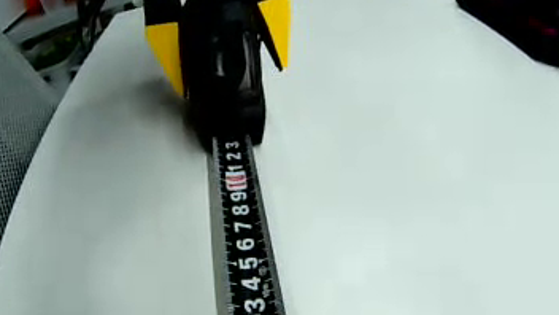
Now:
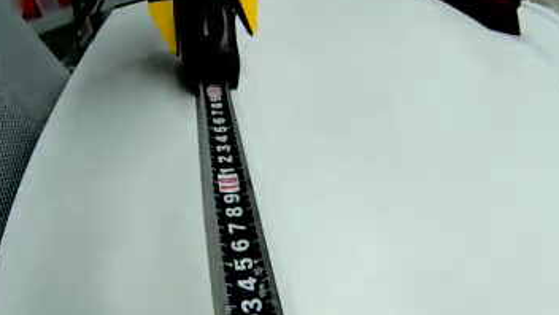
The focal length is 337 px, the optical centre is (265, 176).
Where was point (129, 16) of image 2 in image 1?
[132, 25]
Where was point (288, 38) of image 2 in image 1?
[318, 69]
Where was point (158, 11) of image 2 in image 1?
[157, 38]
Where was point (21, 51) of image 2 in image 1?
[0, 75]
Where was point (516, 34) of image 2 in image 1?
out of view
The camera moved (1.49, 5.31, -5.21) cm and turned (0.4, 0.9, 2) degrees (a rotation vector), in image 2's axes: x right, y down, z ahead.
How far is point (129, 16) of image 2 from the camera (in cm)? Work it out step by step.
Match in image 1: (132, 25)
Lens distortion: too large to triangulate
Estimated depth ≈ 48.7 cm
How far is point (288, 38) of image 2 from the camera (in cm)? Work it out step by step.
Match in image 1: (318, 69)
Lens distortion: too large to triangulate
Estimated depth ≈ 34.3 cm
